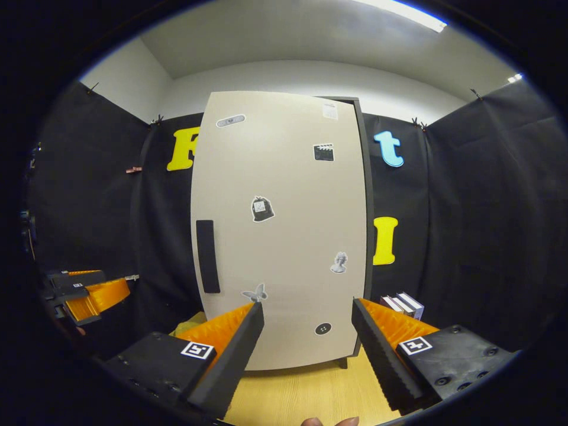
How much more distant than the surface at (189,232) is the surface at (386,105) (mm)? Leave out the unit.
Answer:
275
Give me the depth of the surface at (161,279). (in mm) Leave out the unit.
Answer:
770
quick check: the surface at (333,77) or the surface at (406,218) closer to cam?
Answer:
surface at (406,218)
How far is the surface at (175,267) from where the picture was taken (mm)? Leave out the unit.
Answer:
790
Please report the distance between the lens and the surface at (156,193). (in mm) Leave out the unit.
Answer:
807
